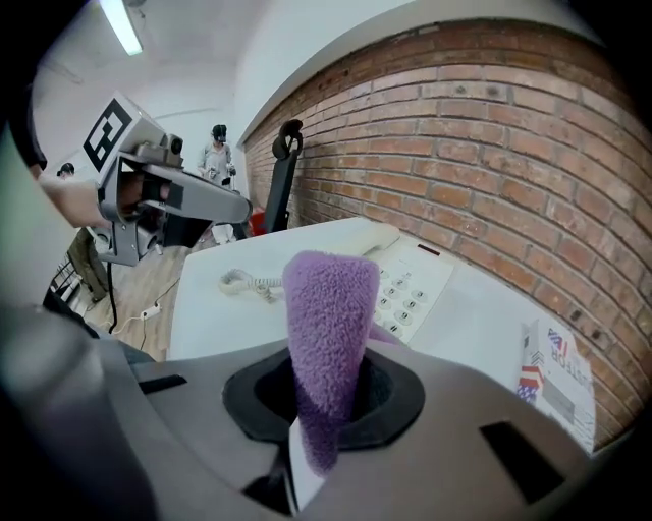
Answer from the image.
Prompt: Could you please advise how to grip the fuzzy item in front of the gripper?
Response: Pinch it gently but firmly.

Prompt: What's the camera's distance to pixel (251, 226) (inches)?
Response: roughly 60.2 inches

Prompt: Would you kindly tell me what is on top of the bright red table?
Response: The table is actually white.

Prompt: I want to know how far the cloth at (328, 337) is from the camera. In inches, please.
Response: roughly 2.2 inches

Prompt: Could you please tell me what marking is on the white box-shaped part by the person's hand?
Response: A black-and-white square marker.

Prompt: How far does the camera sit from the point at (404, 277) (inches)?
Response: roughly 7.6 inches

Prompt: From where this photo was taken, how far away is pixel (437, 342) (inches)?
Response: roughly 6.4 inches

